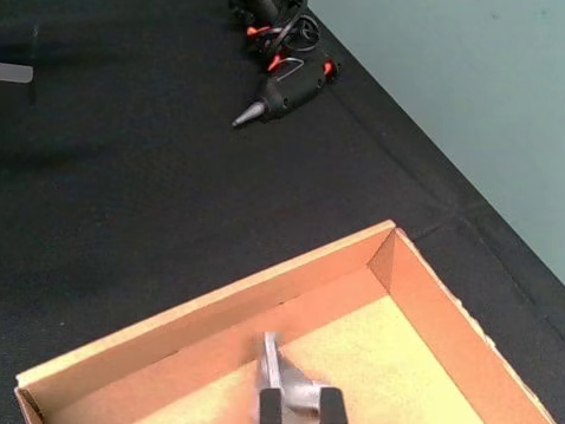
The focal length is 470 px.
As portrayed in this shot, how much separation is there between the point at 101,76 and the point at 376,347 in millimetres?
261

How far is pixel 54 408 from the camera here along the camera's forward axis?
192mm

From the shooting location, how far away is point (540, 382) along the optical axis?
0.277 meters

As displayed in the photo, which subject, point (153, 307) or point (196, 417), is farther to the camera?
point (153, 307)

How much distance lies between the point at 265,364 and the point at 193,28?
293 mm

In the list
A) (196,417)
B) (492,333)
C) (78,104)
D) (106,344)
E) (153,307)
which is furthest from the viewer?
(78,104)

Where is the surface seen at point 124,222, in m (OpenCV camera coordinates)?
(-0.091, 0.006, 0.264)

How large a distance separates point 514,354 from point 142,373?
0.721ft

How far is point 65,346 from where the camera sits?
0.214 m

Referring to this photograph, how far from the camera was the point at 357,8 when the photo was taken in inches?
31.20

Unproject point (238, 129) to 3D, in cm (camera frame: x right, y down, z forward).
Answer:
(-3.2, -5.9, 33.6)

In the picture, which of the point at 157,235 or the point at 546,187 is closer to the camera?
the point at 157,235

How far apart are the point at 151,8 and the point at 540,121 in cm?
47.5

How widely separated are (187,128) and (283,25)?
0.114m

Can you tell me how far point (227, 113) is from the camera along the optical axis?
0.343 metres

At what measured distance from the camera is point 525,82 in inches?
23.36

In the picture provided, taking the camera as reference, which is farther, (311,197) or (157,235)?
(311,197)

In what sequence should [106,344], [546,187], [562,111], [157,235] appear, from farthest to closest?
[546,187] → [562,111] → [157,235] → [106,344]

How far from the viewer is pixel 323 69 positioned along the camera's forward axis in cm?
38.0

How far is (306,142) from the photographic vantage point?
13.71 inches

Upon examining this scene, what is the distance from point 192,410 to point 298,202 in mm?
150

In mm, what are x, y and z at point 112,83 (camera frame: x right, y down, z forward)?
(-120, -91, 329)

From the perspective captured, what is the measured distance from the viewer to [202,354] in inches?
9.00
